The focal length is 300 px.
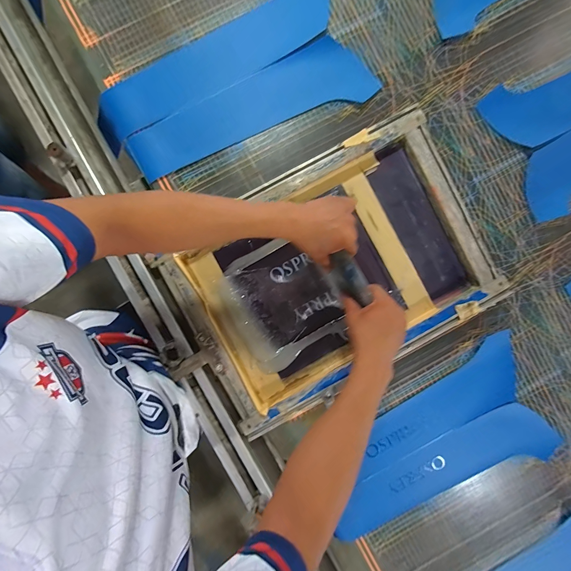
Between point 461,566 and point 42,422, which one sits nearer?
point 42,422

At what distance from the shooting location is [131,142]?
1.746 ft

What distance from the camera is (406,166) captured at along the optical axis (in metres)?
0.552

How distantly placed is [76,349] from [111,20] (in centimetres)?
57.5

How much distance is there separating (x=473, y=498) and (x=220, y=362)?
546 millimetres

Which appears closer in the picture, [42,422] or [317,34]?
[42,422]

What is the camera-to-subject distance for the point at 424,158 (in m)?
0.530

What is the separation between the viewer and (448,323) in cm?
54.3

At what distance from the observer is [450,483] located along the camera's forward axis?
567mm

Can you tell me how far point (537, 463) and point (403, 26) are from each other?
86.3 centimetres

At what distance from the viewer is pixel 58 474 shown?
0.191 m

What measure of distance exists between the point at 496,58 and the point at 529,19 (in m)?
0.093

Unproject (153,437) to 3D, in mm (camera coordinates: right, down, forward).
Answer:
(-144, 166, 324)

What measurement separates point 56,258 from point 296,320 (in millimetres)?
378

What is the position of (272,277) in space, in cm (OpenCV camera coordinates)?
(-2.4, -1.5, 54.6)

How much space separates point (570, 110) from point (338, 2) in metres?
0.469

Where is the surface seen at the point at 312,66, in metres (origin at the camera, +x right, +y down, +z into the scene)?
(0.048, -0.392, 0.532)

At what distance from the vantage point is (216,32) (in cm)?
52.2

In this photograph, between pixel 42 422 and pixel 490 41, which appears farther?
pixel 490 41

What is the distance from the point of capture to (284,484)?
34.0cm

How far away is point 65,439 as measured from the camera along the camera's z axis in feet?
0.687
